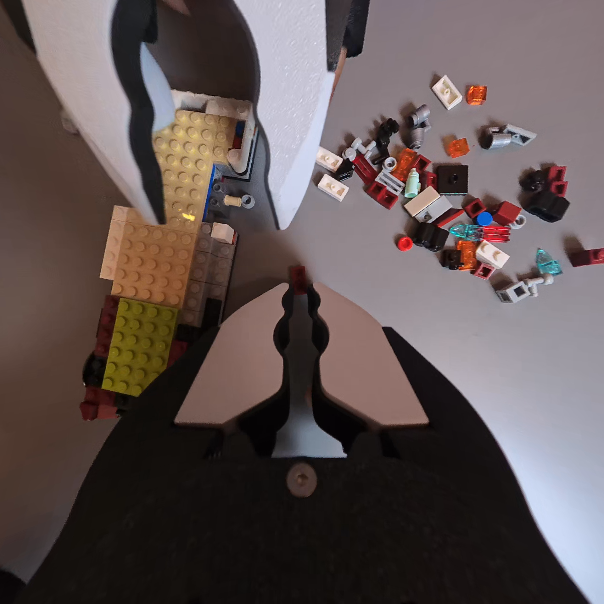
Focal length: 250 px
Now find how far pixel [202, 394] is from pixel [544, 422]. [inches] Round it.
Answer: ~7 in.
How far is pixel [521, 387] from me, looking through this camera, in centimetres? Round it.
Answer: ~14 cm.
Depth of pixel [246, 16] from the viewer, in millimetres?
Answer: ~71 mm.
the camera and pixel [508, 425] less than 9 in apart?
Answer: Yes.
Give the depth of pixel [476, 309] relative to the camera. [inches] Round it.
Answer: ~6 in.
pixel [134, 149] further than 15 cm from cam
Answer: No.
